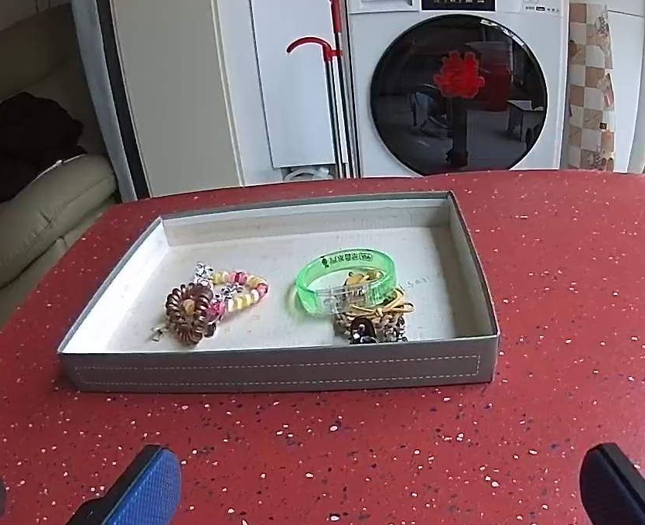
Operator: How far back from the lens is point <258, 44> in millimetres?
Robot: 1253mm
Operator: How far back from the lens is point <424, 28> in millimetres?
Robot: 1139mm
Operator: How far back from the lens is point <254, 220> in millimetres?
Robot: 458mm
